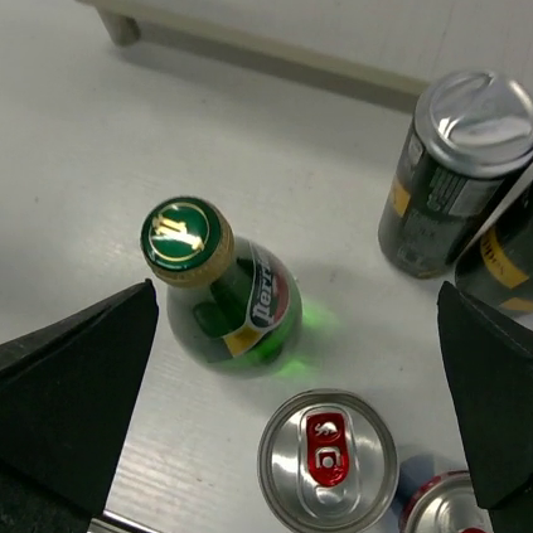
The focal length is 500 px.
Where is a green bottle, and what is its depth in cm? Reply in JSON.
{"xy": [233, 296], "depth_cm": 18.8}
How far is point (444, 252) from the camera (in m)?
0.286
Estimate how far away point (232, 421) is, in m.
0.307
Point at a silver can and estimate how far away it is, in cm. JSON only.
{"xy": [325, 454], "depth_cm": 17.7}
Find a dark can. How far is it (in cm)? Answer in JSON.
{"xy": [476, 129], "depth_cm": 20.7}
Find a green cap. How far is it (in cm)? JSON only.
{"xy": [185, 236], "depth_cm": 15.1}
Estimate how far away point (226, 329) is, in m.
0.202
